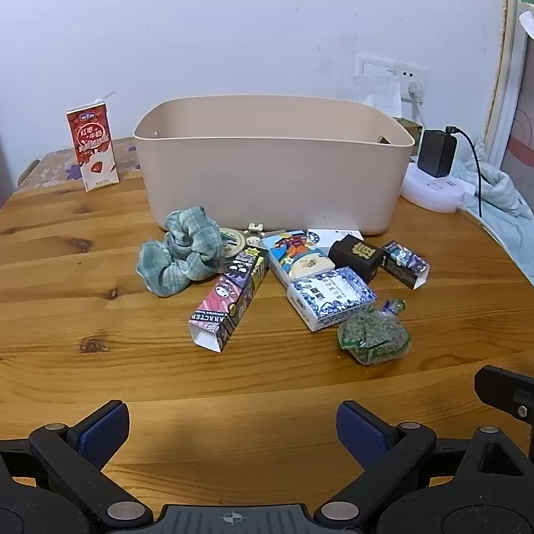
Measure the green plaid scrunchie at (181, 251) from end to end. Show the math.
Actual size ≈ 8.5 cm
Edge pixels: (136, 272), (220, 230)
Size in pixels = √((220 − 136)² + (272 − 230)²) = 94 px
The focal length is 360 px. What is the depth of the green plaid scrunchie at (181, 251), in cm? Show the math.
Distance from the camera = focal length × actual size ÷ size in pixels = 360 × 8.5 ÷ 94 = 32.6 cm
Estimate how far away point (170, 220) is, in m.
0.323
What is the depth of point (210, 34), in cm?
53.3
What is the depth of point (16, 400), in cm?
25.1
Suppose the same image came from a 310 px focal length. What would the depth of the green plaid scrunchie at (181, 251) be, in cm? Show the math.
Distance from the camera = focal length × actual size ÷ size in pixels = 310 × 8.5 ÷ 94 = 28.0 cm
